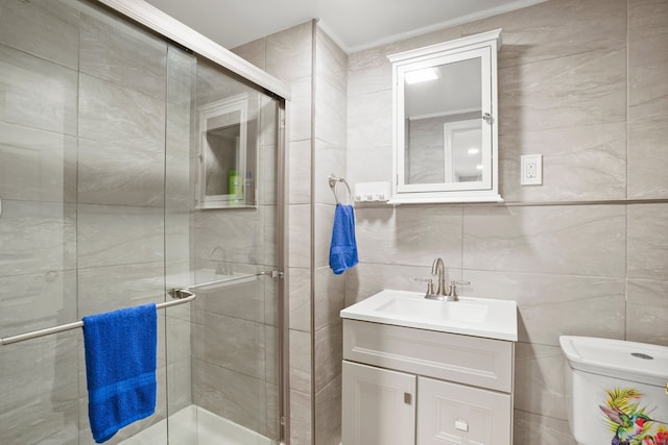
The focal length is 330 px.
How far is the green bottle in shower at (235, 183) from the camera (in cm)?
140.1
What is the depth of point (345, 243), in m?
1.687
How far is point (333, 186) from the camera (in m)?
1.827
